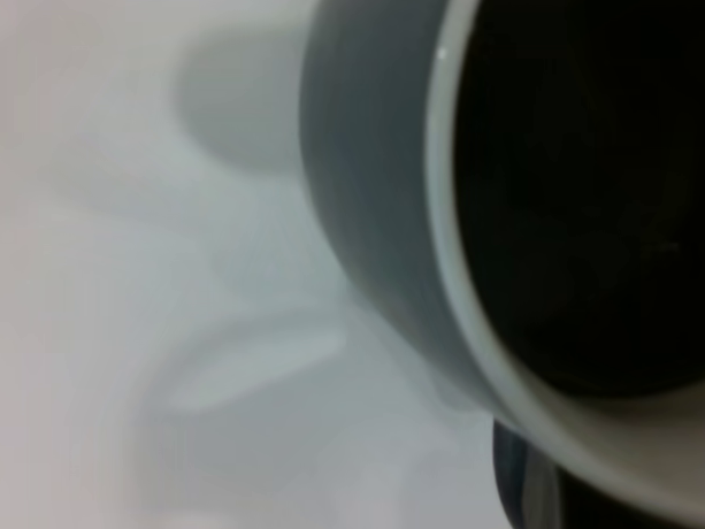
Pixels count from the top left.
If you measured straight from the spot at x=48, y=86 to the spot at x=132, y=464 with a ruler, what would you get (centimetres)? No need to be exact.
roughly 8 cm

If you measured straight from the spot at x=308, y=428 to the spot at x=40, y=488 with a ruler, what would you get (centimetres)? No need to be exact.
roughly 6 cm

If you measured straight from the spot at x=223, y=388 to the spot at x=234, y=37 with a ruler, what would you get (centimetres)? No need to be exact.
roughly 7 cm

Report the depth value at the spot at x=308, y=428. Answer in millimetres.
158 mm from the camera.

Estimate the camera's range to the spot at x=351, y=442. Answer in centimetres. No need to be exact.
The depth is 16 cm.

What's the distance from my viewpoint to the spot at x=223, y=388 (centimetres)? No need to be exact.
Looks like 15 cm.

